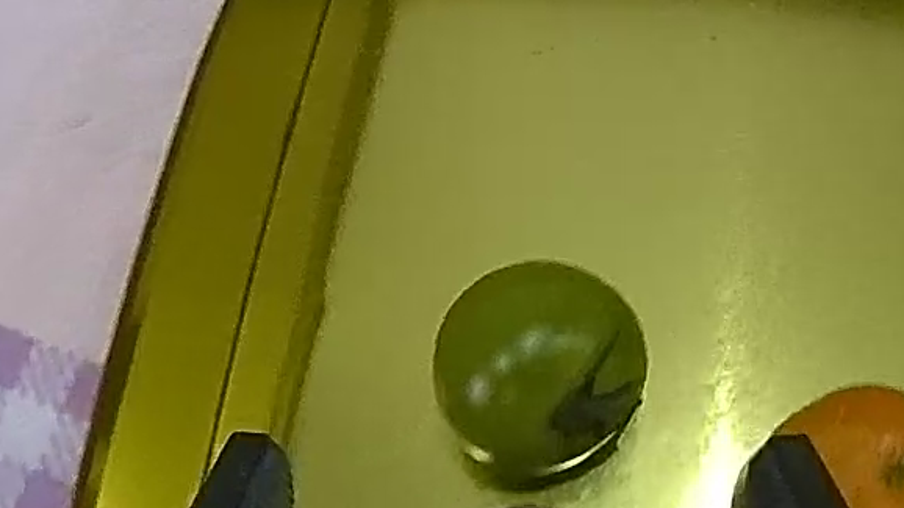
[request] If the green tomato near <537, 372> were packed so it is in the same image column as the orange near <901, 482>, would that mean pushing it left?
A. yes
B. no
[reply] B.
[request] If I'm facing the camera, should I look to my right or left of the green tomato near <537, 372> to find the orange near <901, 482>?
A. left
B. right
[reply] A.
